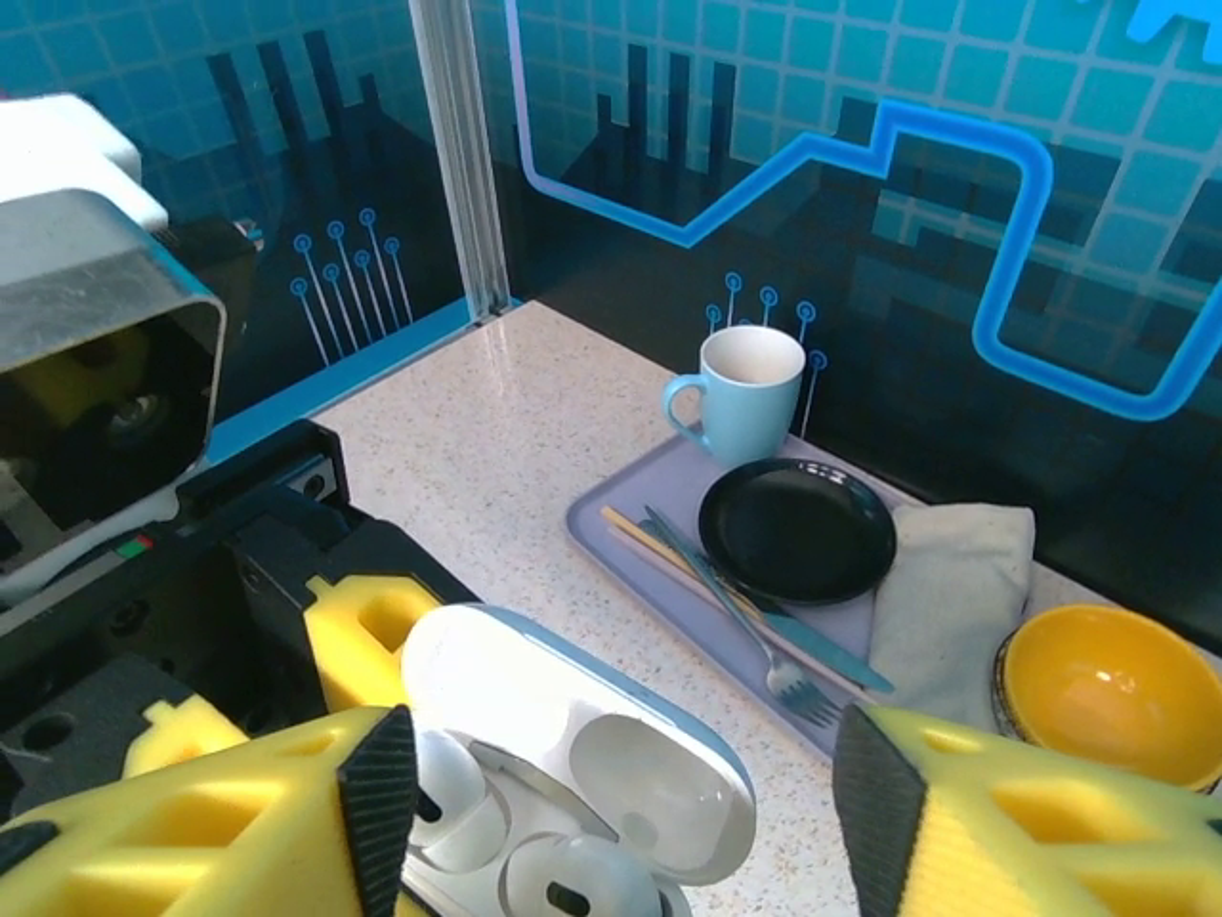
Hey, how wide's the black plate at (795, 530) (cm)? around 14.8 centimetres
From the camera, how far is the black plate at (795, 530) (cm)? around 58.7 centimetres
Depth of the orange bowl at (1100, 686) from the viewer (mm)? around 446 millimetres
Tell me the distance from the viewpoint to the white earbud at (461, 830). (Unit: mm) around 105 millimetres
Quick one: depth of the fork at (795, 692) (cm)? around 48.9 centimetres
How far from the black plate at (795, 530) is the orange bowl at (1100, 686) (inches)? around 8.8 inches
